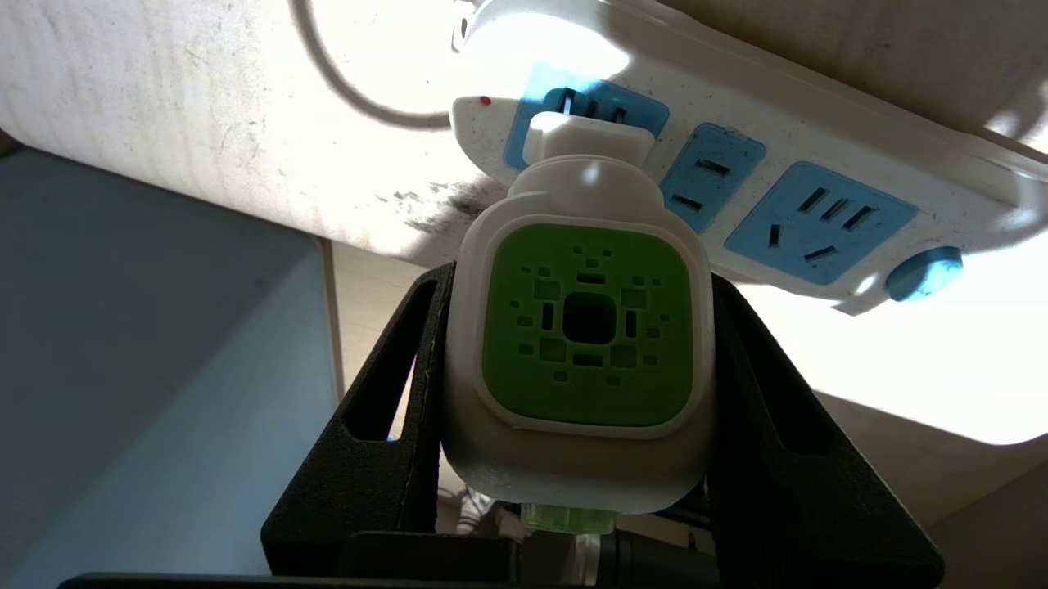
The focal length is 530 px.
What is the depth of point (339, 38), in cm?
17.3
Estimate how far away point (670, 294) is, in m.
0.10
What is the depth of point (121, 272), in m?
1.04
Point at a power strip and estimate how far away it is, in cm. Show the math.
Location: (838, 197)
Opposite edges: (462, 43), (966, 254)
Size in the image = √((966 - 462)² + (254 - 43)²) = 546 px
Real size ≈ 17.1 cm
Distance = focal length · real size / size in the image = 530 · 17.1 / 546 = 16.6 cm
